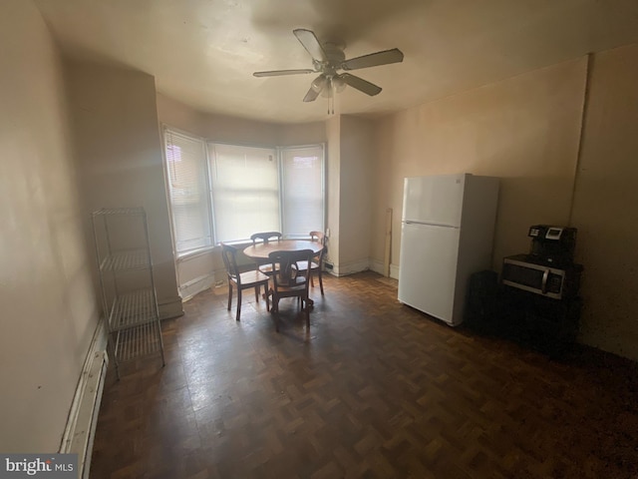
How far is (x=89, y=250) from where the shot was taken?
2338mm

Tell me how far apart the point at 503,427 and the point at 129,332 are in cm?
323

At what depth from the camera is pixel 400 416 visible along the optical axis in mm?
1615

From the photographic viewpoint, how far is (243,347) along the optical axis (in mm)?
2348

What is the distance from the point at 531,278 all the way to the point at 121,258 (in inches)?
152

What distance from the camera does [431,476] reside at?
4.18 ft

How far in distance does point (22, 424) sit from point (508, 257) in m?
3.34

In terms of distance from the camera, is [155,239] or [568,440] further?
[155,239]

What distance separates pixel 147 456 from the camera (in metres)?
1.38

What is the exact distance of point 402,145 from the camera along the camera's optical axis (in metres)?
3.79

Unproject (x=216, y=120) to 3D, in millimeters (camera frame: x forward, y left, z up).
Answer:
(3775, 1523, 1776)

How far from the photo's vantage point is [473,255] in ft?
8.75

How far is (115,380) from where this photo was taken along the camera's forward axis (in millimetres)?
1928

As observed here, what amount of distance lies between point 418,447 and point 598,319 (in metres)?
2.18

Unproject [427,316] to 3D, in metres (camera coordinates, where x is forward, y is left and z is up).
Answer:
(2.90, -1.24, -0.88)

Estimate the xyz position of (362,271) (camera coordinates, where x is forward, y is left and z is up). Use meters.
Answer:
(4.43, -0.76, -0.57)

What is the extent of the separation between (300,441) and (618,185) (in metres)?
3.12

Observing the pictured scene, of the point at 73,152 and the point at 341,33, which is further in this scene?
the point at 73,152

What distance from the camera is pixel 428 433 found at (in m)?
1.50

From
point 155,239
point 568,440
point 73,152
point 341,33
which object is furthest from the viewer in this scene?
point 155,239

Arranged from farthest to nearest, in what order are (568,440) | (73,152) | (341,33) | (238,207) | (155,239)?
1. (238,207)
2. (155,239)
3. (73,152)
4. (341,33)
5. (568,440)

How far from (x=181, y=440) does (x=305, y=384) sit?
0.82 m

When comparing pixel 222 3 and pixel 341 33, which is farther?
pixel 341 33
